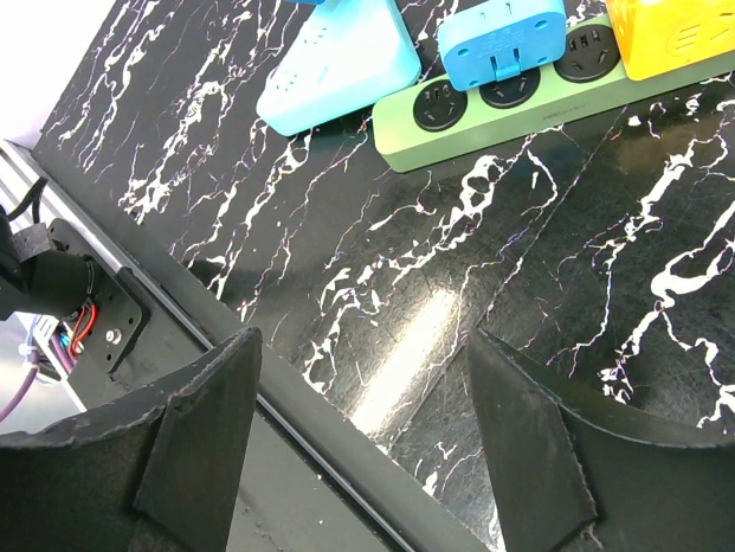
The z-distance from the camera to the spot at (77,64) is 0.57 m.
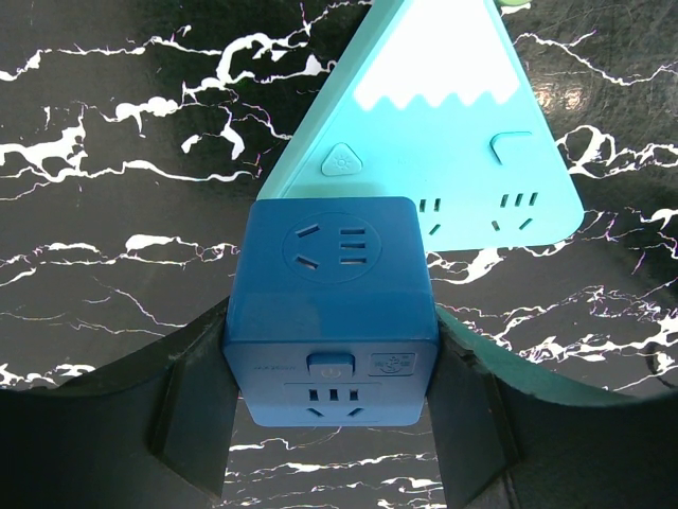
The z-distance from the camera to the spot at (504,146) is 0.16 m.
